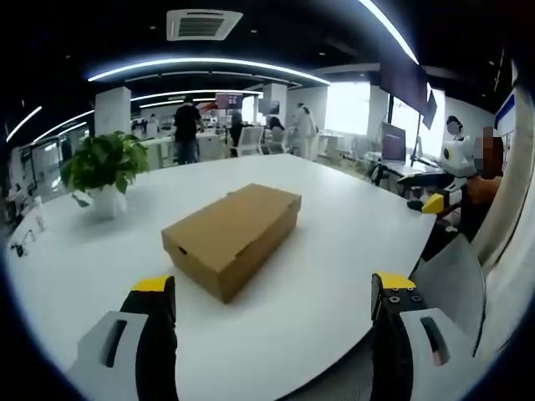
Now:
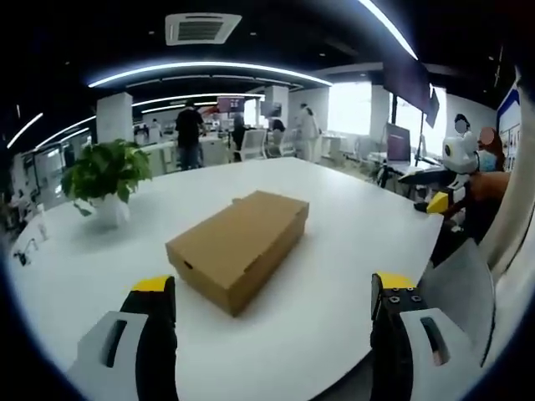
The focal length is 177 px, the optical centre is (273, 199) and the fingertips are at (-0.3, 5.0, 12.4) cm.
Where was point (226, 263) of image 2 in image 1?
[219, 250]
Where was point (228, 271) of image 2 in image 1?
[220, 257]
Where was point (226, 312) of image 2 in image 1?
[218, 298]
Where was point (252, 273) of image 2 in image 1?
[244, 259]
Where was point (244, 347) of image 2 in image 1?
[234, 332]
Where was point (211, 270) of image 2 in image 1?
[204, 255]
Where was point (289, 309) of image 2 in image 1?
[279, 297]
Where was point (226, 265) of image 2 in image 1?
[218, 251]
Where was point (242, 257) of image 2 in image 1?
[234, 244]
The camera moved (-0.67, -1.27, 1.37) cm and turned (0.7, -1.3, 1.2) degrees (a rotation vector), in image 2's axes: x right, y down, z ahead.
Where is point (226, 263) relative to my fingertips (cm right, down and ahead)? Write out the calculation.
Same point in image 1: (219, 250)
Lens distortion: too large to triangulate
Estimated depth ≈ 23.9 cm
Right of the camera ≈ -6.9 cm
Down from the camera ≈ 9.4 cm
From the fingertips = (right, down, depth) − fingertips = (-6.9, 9.4, 23.9) − (-0.3, 5.0, 12.4) = (-6.6, 4.4, 11.5) cm
Between the fingers? no
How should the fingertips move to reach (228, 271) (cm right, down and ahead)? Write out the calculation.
Same point in image 1: (220, 257)
Lens distortion: too large to triangulate
Estimated depth ≈ 22.5 cm
Right of the camera ≈ -6.3 cm
Down from the camera ≈ 10.1 cm
From the fingertips = (right, down, depth) − fingertips = (-6.3, 10.1, 22.5) − (-0.3, 5.0, 12.4) = (-6.0, 5.1, 10.1) cm
Between the fingers? no
